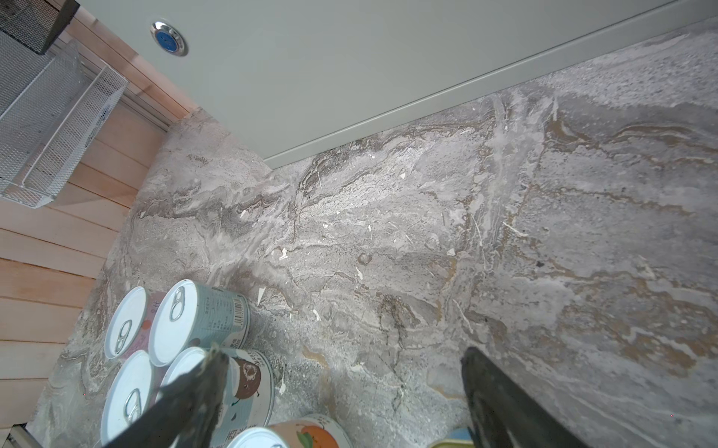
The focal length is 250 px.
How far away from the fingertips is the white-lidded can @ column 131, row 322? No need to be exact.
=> 0.32 metres
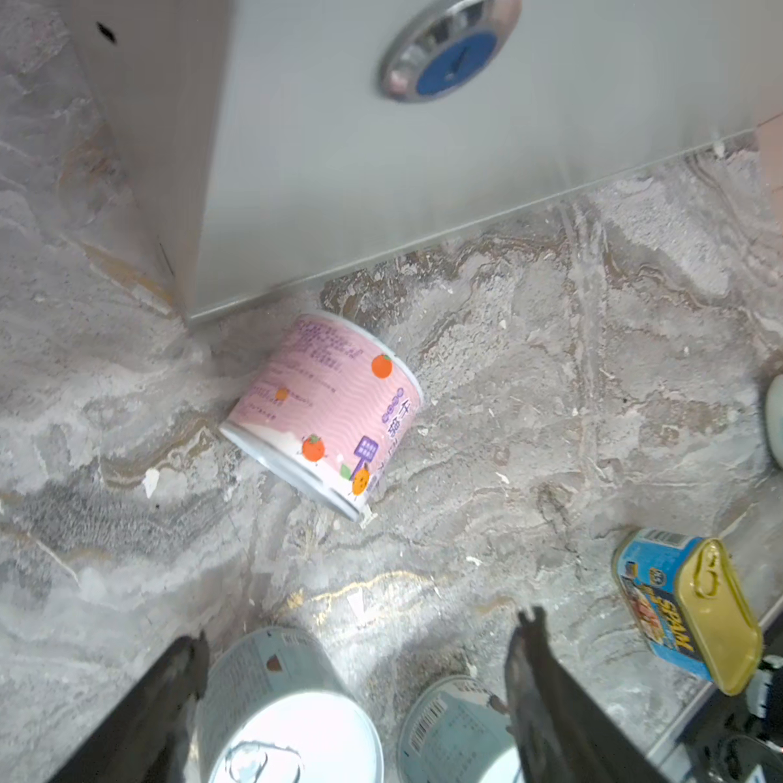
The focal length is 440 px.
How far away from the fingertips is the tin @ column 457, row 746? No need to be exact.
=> 0.18 metres
